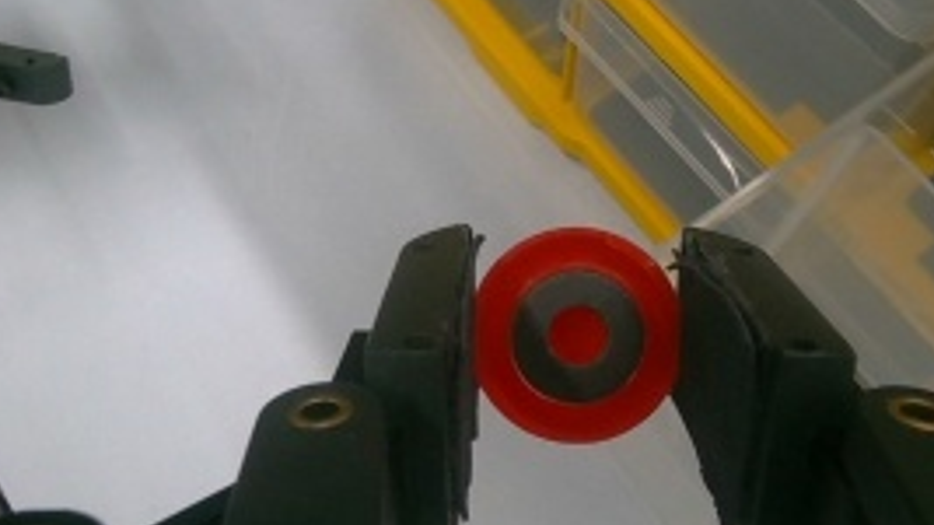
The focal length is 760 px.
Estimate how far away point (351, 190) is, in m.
0.360
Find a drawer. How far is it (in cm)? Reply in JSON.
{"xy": [680, 148], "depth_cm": 26.1}
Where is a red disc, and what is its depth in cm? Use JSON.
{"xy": [564, 250], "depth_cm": 10.4}
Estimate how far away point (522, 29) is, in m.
0.354
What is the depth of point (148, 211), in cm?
35.3
